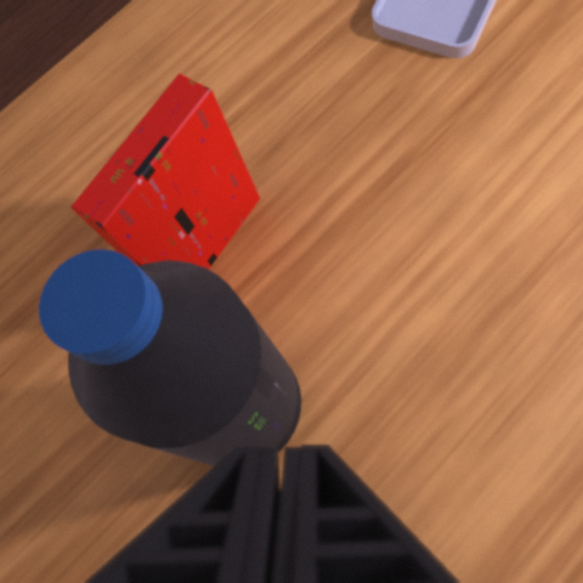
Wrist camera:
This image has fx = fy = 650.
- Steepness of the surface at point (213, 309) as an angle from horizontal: 60°
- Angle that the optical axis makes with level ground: 68°
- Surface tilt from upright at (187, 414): 30°
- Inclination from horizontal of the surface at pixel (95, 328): 0°
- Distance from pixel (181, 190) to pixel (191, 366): 12.1 centimeters
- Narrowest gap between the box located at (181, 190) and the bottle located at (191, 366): 3.2 centimeters
